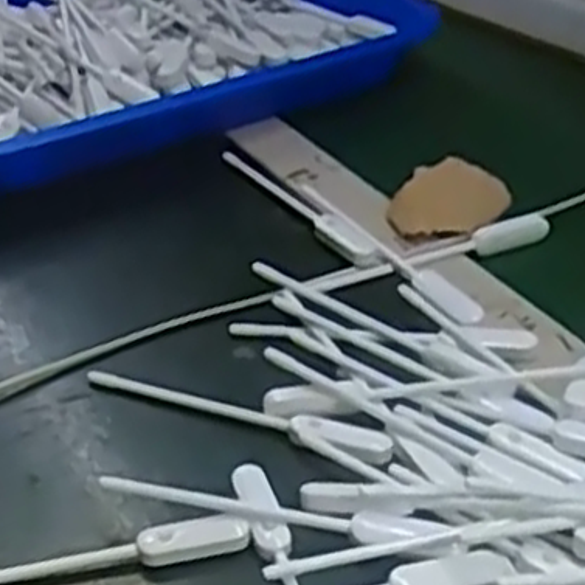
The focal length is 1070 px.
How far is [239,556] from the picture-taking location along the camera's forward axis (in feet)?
1.37

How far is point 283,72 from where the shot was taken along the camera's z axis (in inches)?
25.97

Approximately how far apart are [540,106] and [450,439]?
461mm

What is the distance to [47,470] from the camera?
0.45 meters

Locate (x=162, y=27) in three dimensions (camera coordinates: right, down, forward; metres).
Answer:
(-0.091, -0.185, 0.742)

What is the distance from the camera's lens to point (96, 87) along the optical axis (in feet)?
2.18

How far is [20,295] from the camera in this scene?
1.828ft

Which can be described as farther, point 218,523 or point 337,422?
point 337,422

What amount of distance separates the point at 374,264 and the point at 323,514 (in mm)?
178

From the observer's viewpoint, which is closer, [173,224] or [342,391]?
[342,391]

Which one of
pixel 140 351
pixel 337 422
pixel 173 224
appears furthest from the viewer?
pixel 173 224

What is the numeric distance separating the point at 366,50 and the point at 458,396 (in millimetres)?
297

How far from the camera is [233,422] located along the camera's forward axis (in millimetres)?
471

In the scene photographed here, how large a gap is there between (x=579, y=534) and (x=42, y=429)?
0.751ft

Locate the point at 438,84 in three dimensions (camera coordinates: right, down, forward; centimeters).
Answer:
(10.9, -15.8, 83.2)

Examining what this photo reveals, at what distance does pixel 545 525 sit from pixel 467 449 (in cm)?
5.2

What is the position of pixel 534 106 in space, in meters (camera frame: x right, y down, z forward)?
(0.184, -0.143, 0.852)

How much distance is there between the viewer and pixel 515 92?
842 mm

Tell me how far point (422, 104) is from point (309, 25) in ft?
0.45

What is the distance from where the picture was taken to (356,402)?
474 mm

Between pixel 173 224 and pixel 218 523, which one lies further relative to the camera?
pixel 173 224

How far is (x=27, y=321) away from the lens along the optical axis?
1.760ft

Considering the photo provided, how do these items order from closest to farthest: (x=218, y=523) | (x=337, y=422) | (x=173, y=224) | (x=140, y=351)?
(x=218, y=523), (x=337, y=422), (x=140, y=351), (x=173, y=224)
